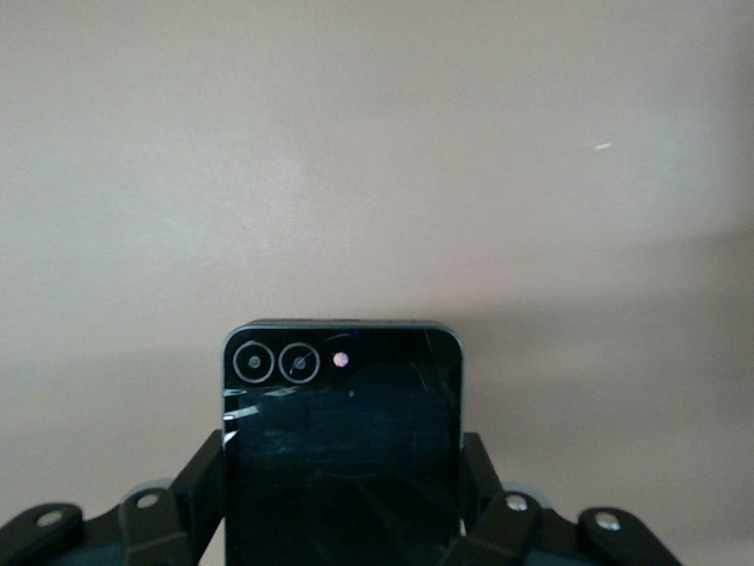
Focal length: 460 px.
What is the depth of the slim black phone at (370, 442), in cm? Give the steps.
Physical size ~ 7.3 cm
Edge pixels: (224, 442), (461, 442)
Size in pixels = 461 - 224 = 237 px
Distance from the camera = focal length * physical size / size in pixels = 460 * 7.3 / 237 = 14.2 cm
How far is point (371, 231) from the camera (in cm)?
29.5
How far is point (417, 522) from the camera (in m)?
0.139
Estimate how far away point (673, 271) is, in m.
0.304
